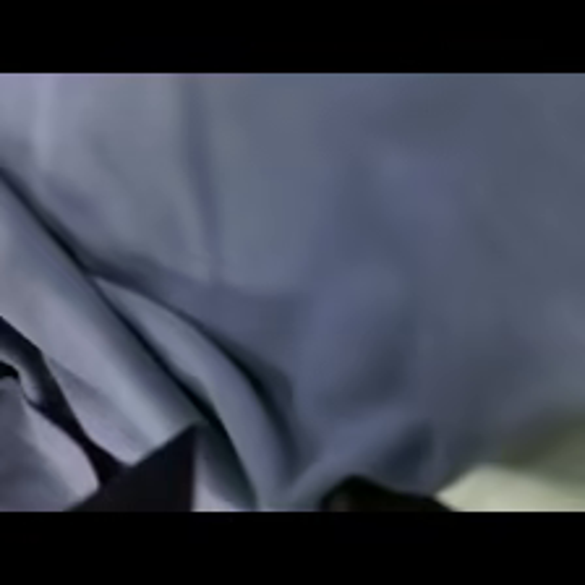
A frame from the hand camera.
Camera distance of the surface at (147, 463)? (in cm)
about 15.7 centimeters

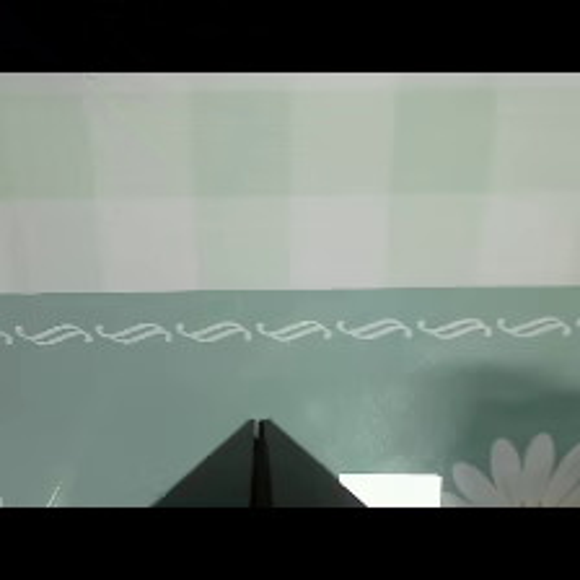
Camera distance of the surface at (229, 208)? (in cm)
about 26.3 centimeters

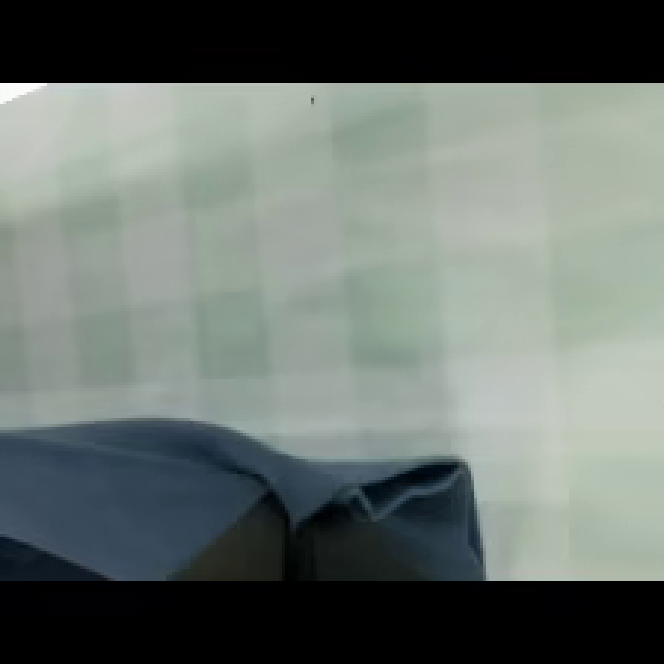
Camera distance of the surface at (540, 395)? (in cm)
about 25.2 centimeters

